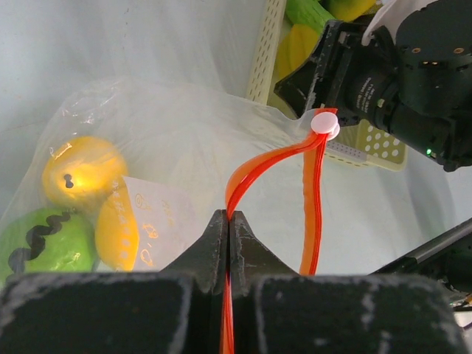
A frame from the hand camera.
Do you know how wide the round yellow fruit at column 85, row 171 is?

7.3 cm.

